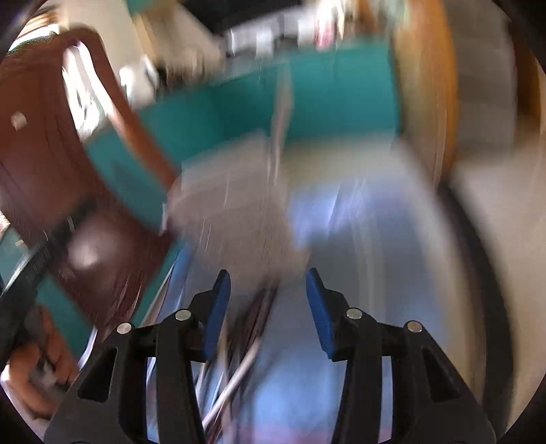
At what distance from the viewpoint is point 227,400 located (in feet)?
0.599

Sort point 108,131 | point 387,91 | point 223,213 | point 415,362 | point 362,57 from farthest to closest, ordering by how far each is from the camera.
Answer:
1. point 387,91
2. point 362,57
3. point 108,131
4. point 223,213
5. point 415,362

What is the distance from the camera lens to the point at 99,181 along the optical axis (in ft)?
0.787

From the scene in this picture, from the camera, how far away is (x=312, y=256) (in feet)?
1.029

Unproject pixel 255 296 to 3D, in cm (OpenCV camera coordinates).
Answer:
(-2.1, 11.0, 29.7)

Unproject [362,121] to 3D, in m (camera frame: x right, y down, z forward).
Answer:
(0.657, -0.707, 1.249)

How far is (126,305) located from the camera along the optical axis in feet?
0.815

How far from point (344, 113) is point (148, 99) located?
1.258m

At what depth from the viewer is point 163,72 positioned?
1.050 metres

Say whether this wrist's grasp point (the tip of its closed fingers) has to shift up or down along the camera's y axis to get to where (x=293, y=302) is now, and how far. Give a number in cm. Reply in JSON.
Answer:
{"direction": "down", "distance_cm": 7.2}

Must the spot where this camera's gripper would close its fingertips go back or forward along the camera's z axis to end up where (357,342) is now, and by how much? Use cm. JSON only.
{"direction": "back", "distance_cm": 7.3}

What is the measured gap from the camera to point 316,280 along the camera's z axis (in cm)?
10.0

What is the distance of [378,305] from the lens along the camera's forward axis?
8.52 inches

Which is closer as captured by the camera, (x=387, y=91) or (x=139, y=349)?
(x=139, y=349)

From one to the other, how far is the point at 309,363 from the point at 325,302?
0.173 meters

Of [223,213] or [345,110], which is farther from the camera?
[345,110]

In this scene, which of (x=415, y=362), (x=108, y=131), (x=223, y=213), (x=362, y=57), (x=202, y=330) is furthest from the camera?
(x=362, y=57)

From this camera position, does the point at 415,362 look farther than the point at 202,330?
No

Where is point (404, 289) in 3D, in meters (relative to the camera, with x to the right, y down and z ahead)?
(0.167, 0.084, 0.212)

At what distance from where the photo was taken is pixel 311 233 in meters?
0.349

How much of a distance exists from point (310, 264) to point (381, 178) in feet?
1.007

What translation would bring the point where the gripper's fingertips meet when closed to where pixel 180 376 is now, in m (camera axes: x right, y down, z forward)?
(-0.028, 0.010, -0.083)

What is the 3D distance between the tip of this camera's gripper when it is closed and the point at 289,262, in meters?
0.154

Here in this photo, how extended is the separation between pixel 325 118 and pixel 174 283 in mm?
1403

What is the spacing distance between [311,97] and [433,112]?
0.834m

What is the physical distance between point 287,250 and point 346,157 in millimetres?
1344

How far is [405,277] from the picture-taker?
0.730 ft
